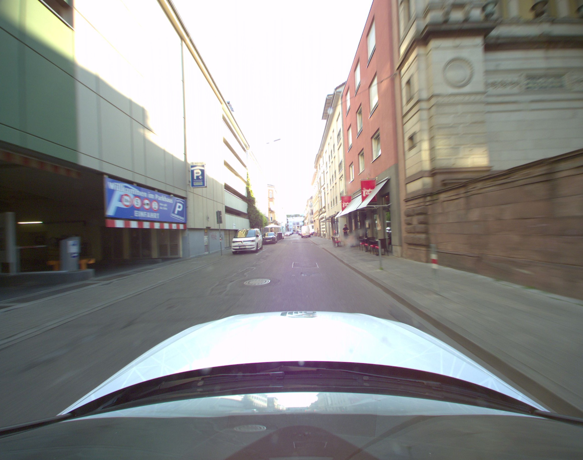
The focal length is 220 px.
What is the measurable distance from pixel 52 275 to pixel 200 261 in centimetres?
587

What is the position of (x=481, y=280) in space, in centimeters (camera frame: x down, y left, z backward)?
(120, -435, -510)

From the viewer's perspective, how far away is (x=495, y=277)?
16.6 ft

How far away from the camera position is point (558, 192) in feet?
12.9

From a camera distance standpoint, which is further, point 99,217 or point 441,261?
point 99,217

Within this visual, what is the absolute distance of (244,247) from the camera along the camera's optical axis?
1604 centimetres

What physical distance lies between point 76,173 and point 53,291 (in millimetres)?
4009

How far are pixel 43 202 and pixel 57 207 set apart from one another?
3.35 ft

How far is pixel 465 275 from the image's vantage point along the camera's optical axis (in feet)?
18.5

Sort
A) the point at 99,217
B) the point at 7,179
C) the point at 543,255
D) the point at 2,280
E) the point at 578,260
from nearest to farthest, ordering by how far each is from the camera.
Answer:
the point at 578,260
the point at 543,255
the point at 2,280
the point at 7,179
the point at 99,217

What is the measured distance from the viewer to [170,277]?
847 cm

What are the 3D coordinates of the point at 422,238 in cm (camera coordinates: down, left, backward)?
(34, -460, -792)

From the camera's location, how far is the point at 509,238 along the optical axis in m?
4.87

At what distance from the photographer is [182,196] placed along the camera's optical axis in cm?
1386

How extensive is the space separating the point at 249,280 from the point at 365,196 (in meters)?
8.14

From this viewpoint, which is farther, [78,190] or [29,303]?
[78,190]

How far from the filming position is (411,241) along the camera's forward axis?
8.70 metres

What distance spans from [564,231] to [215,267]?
10.9 meters

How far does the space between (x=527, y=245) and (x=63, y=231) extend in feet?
73.9

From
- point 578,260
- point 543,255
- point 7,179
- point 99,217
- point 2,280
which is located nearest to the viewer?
point 578,260

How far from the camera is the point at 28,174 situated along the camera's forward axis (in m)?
8.94

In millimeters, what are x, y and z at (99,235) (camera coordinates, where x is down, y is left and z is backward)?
(444, 13010, -14472)

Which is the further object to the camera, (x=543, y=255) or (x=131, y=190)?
(x=131, y=190)
